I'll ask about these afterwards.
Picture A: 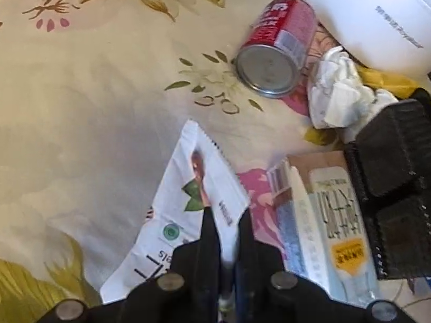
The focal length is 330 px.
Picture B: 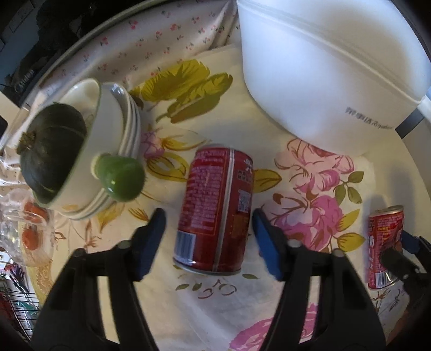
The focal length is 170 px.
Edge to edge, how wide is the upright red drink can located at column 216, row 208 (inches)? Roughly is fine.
2 inches
